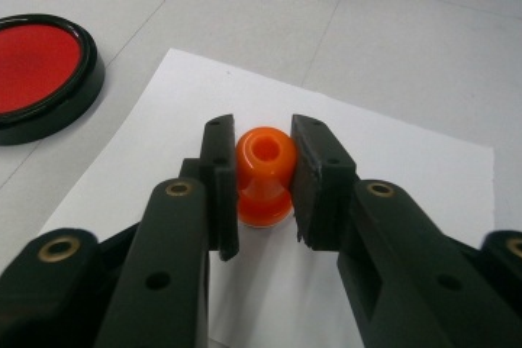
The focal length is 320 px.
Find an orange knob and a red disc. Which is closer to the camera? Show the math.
Orange knob: at (264, 147), depth ≈ 9.9 cm
Red disc: at (18, 64), depth ≈ 13.6 cm
Compare the depths: 9.9 < 13.6
Closer to the camera: orange knob
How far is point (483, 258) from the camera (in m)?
0.06
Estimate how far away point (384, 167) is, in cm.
12.4
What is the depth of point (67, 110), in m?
0.13
